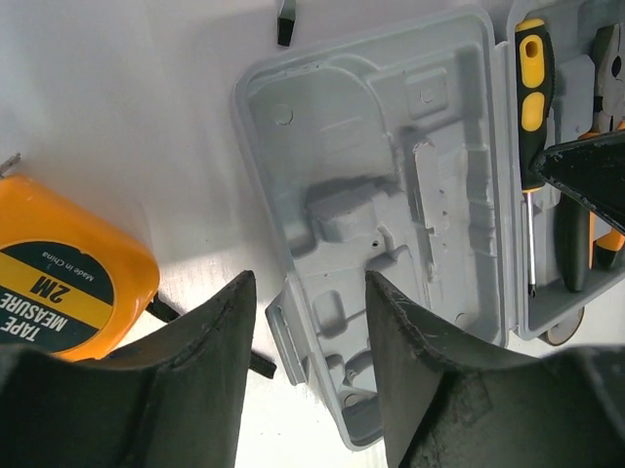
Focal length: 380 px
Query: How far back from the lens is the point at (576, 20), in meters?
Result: about 0.200 meters
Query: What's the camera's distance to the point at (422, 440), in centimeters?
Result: about 7.3 centimeters
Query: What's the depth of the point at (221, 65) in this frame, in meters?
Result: about 0.144 meters
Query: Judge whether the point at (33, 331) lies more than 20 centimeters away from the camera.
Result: no
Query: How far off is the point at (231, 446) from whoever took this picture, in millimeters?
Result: about 105 millimeters
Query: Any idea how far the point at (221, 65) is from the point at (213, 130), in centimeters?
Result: about 2.4 centimeters
